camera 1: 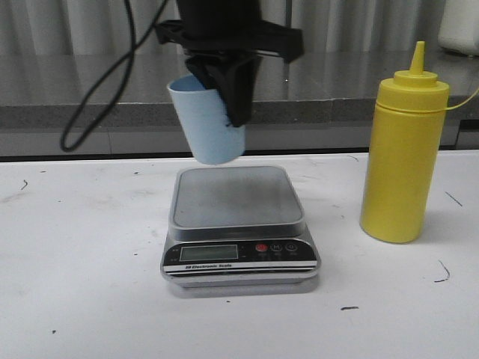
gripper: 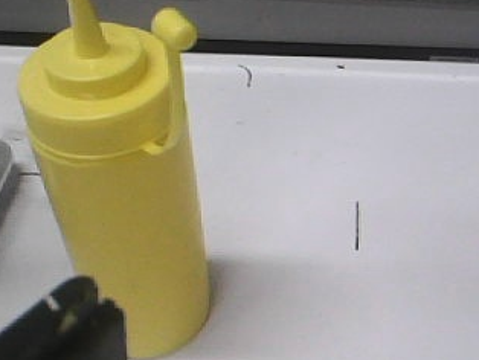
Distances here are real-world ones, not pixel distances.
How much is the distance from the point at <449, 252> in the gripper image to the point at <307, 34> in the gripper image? 0.210 m
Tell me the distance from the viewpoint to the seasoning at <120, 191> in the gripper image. 0.303 m
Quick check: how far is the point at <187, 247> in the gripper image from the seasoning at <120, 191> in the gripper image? 0.057 m
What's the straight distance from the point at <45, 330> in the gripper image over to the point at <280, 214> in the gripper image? 0.360 m
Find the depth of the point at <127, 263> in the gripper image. 0.335 m
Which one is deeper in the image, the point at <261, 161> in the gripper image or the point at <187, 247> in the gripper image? the point at <261, 161> in the gripper image
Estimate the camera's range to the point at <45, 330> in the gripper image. 0.099 m
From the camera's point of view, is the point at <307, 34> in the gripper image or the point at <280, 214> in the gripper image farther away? the point at <307, 34> in the gripper image
